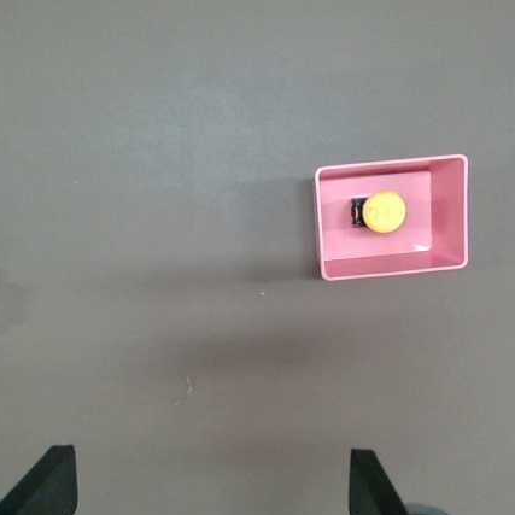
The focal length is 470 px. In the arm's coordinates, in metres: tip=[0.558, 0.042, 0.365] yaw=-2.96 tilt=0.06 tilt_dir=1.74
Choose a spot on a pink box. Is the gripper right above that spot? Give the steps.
Pink box: at (390, 265)
Going straight down, the gripper lands at: (235, 288)
Offset right in the picture ≈ 0.161 m
Offset up in the picture ≈ 0.028 m
Picture right, in the arm's axes = (cos(yaw), sin(yaw)) = (cos(-2.96), sin(-2.96)) = (-0.984, -0.181)
Picture up, in the arm's axes = (-sin(yaw), cos(yaw)) = (0.181, -0.984)
Move = offset right × picture right + offset up × picture up = 0.161 × (-0.984, -0.181) + 0.028 × (0.181, -0.984) = (-0.153, -0.057) m
Target = tip + move = (0.558, 0.042) + (-0.153, -0.057) = (0.405, -0.015) m
Distance to move = √((-0.153)² + (-0.057)²) = 0.163 m
Lined up (within 0.02 m)? 0.163 ≥ 0.02, so no
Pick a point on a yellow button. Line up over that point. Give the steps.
Yellow button: at (384, 212)
Going straight down, the gripper lands at: (235, 288)
Offset right in the picture ≈ 0.140 m
Offset up in the picture ≈ 0.083 m
Picture right, in the arm's axes = (cos(yaw), sin(yaw)) = (cos(-2.96), sin(-2.96)) = (-0.984, -0.181)
Picture up, in the arm's axes = (-sin(yaw), cos(yaw)) = (0.181, -0.984)
Move = offset right × picture right + offset up × picture up = 0.140 × (-0.984, -0.181) + 0.083 × (0.181, -0.984) = (-0.123, -0.107) m
Target = tip + move = (0.558, 0.042) + (-0.123, -0.107) = (0.435, -0.065) m
Distance to move = √((-0.123)² + (-0.107)²) = 0.163 m
Already lined up (within 0.02 m)? 0.163 ≥ 0.02, so no
